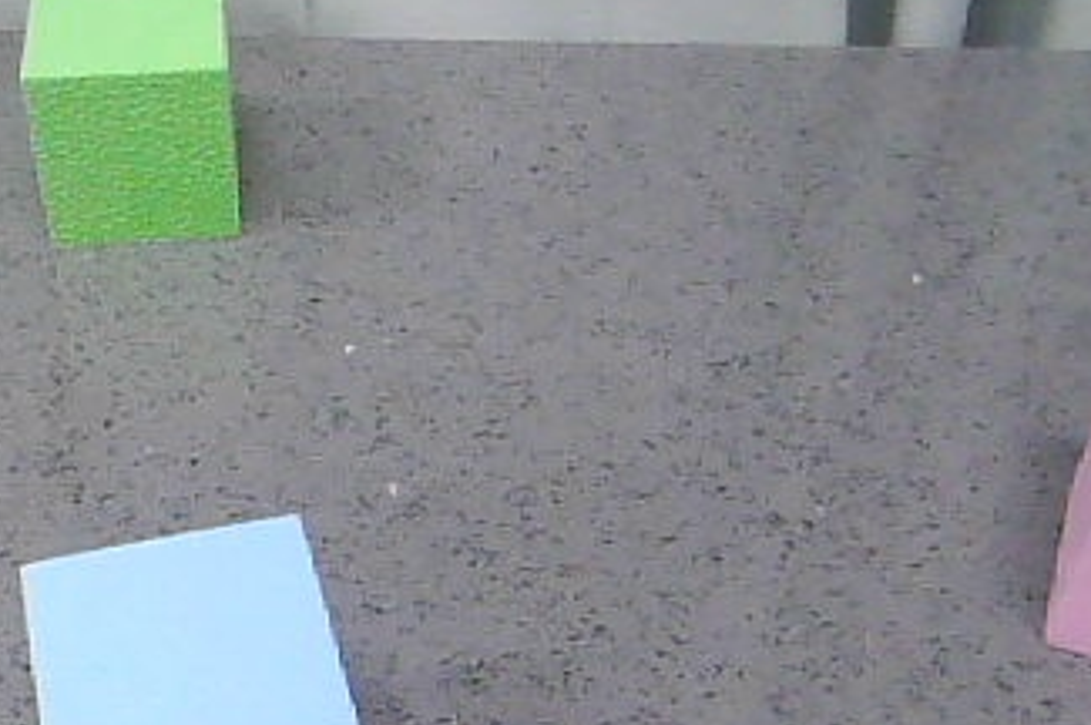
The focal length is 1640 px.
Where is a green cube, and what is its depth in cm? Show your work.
Pixel: (129, 48)
Edges: (30, 114), (228, 101)
Size in the image = √((228 - 30)² + (114 - 101)²) = 198 px
Physical size ≈ 5.9 cm
Distance from the camera = focal length × physical size / size in the image = 1640 × 5.9 / 198 = 48.9 cm
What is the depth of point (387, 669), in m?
0.403
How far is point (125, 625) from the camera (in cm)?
33.2
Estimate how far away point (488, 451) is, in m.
0.457
